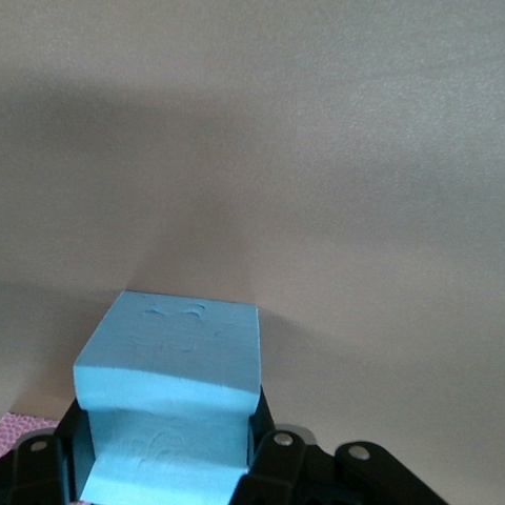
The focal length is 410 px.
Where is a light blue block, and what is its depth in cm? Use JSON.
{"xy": [168, 367], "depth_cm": 12.8}
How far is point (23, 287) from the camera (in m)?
0.186
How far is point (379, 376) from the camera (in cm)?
18.1
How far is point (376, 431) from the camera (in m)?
0.191
